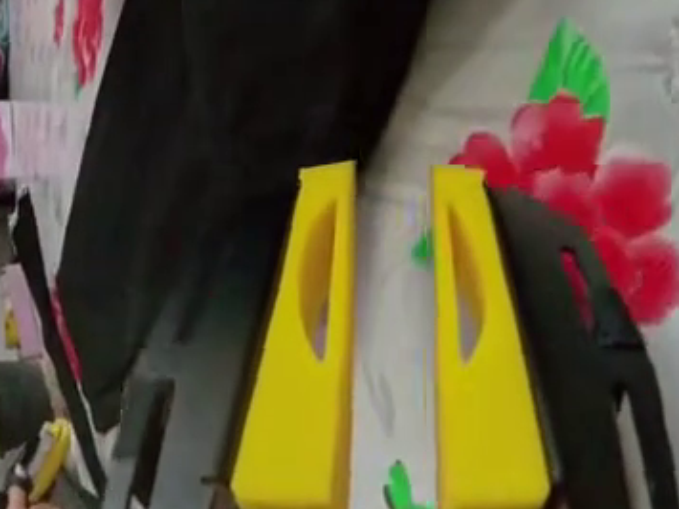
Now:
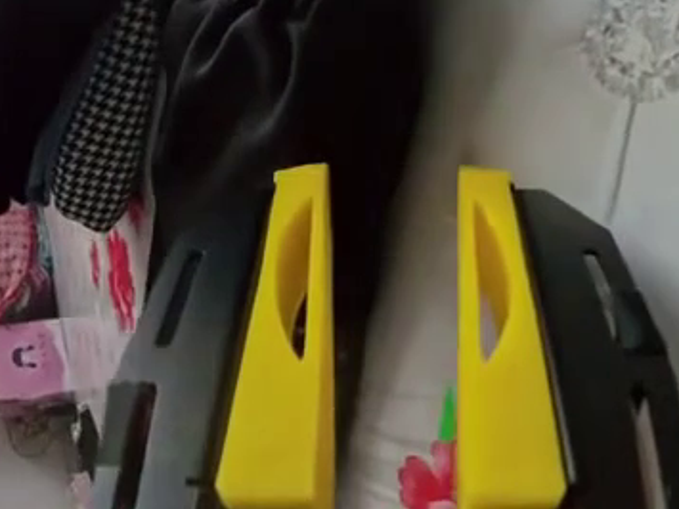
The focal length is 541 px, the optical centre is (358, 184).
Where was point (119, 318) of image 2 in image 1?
[78, 75]
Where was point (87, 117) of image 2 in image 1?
out of view
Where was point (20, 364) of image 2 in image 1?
out of view
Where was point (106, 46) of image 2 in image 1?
out of view
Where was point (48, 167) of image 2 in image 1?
out of view
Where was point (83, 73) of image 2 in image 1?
out of view
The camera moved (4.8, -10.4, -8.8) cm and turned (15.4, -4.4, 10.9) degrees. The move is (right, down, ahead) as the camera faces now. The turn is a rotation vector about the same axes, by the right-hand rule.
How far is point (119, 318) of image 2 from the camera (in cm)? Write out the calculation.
In image 1: (78, 75)
Lens distortion: too large to triangulate
Depth ≈ 84.1 cm
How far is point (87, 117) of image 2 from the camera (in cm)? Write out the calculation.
In image 1: out of view, so can't triangulate
Depth ≈ 55.4 cm
